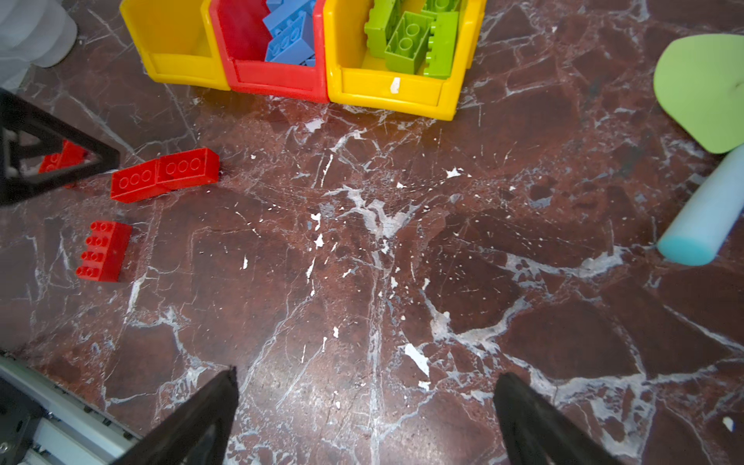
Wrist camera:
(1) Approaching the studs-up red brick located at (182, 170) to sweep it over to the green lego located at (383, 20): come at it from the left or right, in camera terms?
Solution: Left
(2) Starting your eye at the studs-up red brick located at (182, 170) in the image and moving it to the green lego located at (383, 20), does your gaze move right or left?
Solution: Right
